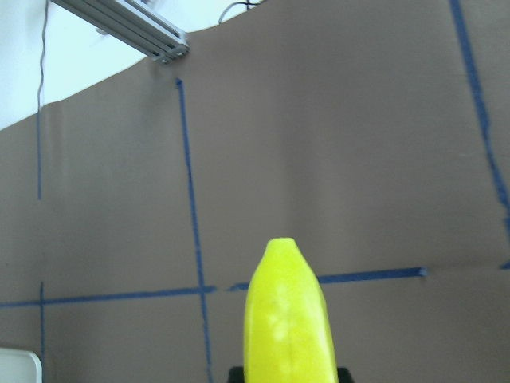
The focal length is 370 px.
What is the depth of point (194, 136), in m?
0.583
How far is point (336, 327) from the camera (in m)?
0.443
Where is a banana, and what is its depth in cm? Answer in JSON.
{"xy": [289, 349], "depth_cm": 12.6}
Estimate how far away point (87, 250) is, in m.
0.680
